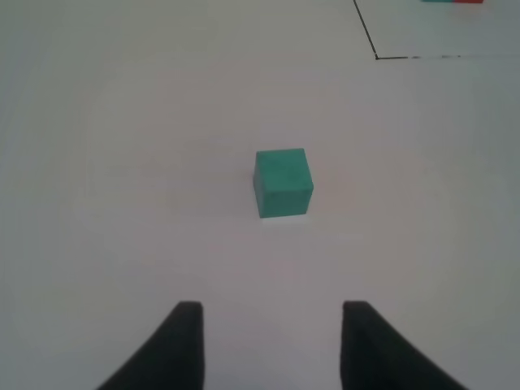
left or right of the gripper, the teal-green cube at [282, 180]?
The teal-green cube at [282, 180]? right.
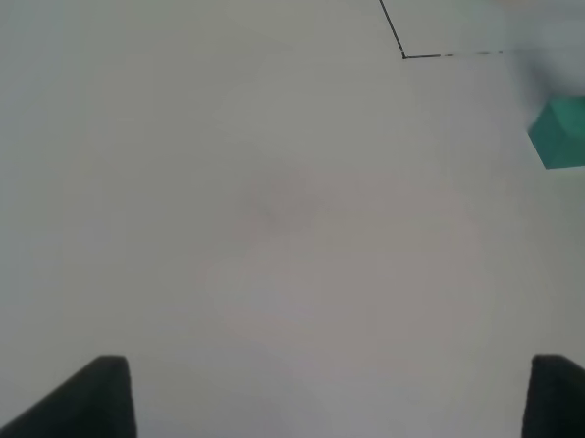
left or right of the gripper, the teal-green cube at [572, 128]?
The teal-green cube at [572, 128]? right.
